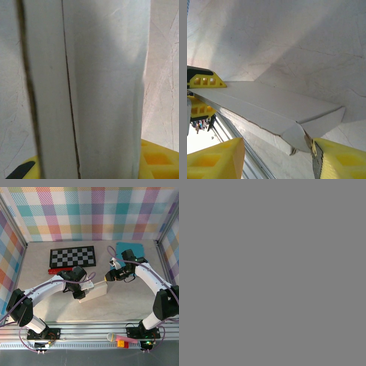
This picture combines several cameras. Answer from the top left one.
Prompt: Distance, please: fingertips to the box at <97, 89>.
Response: 49mm

